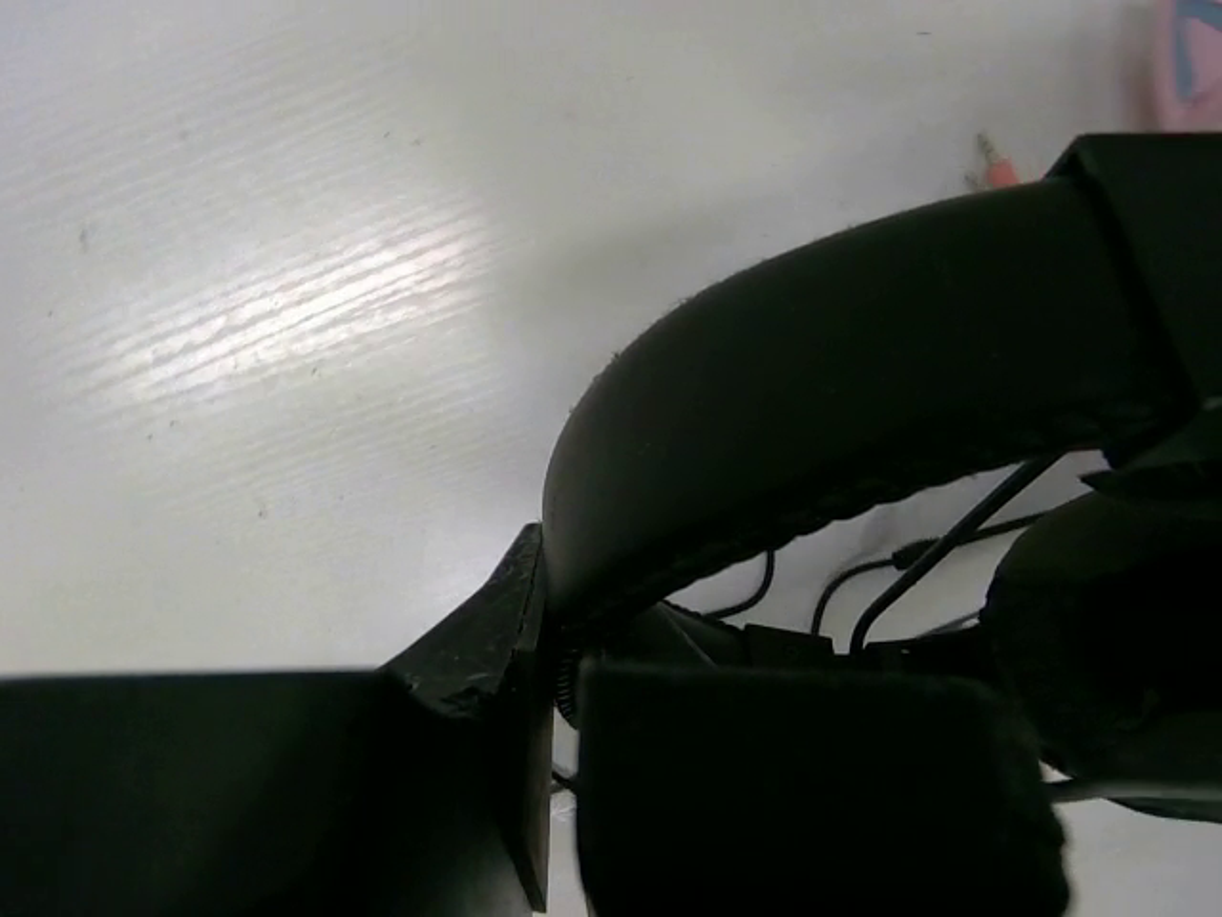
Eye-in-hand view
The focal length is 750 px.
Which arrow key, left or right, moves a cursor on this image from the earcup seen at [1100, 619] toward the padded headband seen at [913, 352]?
left
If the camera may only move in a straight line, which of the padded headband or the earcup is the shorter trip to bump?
the padded headband
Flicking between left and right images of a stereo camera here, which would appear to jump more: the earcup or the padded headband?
the padded headband
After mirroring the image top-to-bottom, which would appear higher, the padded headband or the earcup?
the earcup
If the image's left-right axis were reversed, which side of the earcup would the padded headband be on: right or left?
right
